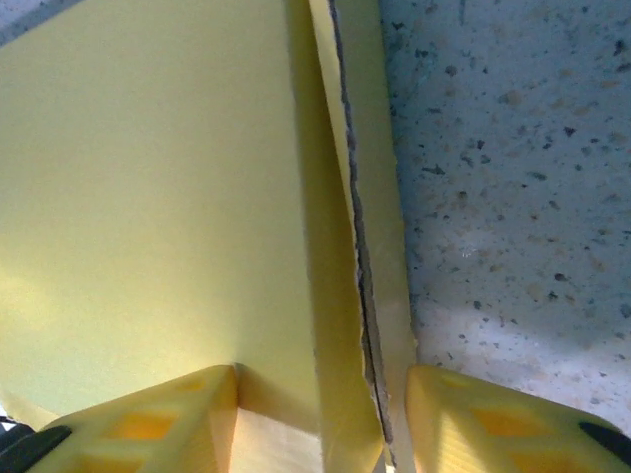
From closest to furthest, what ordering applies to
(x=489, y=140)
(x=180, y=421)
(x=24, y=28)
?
1. (x=180, y=421)
2. (x=489, y=140)
3. (x=24, y=28)

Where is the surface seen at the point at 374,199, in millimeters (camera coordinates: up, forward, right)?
(8, 83, 13)

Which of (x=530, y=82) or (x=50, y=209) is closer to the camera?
(x=530, y=82)

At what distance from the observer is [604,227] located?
81 millimetres

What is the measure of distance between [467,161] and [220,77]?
58mm

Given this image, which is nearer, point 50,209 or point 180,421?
point 180,421

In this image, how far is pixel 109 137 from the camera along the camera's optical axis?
103 mm

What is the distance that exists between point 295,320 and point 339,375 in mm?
16

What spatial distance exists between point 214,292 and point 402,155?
57mm

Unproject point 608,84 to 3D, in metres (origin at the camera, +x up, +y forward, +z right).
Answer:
(0.028, 0.072, 0.054)

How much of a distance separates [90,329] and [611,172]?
0.15m

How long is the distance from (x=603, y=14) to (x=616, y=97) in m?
0.01

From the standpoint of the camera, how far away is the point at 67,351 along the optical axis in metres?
0.14

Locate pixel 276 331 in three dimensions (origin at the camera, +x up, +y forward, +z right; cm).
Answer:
(-2.0, 8.3, -0.8)

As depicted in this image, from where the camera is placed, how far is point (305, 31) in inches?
2.74

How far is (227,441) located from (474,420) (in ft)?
0.17

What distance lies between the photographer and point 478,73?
3.26 inches

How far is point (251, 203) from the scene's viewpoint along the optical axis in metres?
0.08

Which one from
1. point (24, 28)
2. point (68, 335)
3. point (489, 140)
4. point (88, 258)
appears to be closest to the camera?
point (489, 140)

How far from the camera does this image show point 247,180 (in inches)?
3.10

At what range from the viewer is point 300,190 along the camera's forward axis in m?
0.07

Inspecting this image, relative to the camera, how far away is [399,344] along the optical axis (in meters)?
0.10

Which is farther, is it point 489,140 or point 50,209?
point 50,209
